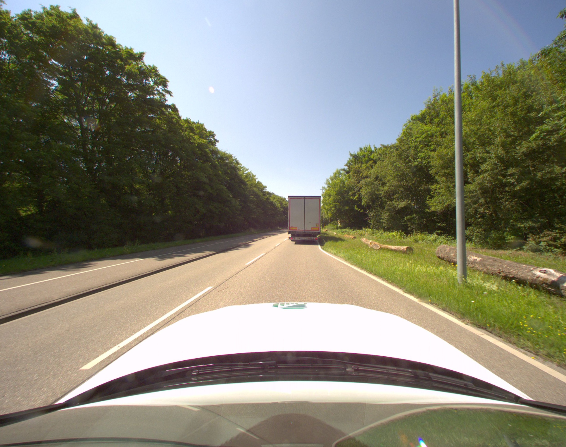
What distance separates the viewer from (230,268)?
7.54 meters

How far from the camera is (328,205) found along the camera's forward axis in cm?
3634

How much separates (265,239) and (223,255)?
38.0ft

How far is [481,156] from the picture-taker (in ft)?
30.4

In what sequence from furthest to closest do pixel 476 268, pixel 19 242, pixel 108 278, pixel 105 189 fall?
pixel 105 189, pixel 19 242, pixel 108 278, pixel 476 268

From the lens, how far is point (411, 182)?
17.6m

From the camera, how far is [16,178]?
11.8m

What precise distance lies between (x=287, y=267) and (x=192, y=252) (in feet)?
25.5

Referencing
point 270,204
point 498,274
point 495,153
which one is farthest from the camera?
point 270,204

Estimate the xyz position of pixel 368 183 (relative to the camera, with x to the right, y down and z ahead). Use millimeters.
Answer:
(8390, -3952, 21914)

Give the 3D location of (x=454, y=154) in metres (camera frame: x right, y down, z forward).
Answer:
(3.52, -1.40, 4.46)

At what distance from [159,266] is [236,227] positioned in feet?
110

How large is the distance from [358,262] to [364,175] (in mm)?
22794

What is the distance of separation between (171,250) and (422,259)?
1404 centimetres

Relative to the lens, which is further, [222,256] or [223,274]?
[222,256]

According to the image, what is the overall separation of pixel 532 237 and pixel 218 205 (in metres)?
24.9

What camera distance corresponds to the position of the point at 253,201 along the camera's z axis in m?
48.7

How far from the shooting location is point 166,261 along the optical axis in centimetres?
986

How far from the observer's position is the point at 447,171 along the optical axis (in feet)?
43.0

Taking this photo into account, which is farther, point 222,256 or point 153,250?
point 153,250

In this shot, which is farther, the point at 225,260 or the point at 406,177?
the point at 406,177

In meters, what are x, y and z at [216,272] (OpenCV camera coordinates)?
(-2.39, 1.68, 7.13)

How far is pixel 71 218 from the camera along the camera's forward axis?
14648 millimetres
